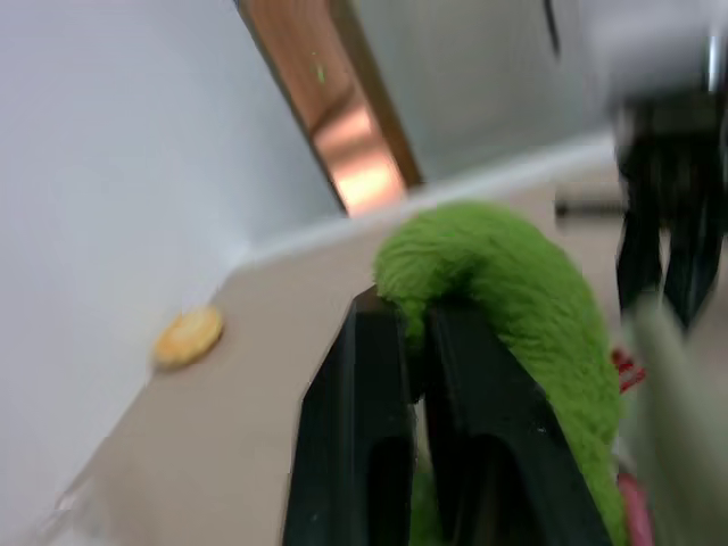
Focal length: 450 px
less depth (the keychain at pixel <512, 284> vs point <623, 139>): keychain at pixel <512, 284>
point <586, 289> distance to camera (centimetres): 8.7
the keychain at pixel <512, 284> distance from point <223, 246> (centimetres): 82.8
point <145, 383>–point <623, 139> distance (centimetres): 64.8
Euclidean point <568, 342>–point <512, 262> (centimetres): 1.8
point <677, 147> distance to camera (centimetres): 18.2
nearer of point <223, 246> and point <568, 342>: point <568, 342>
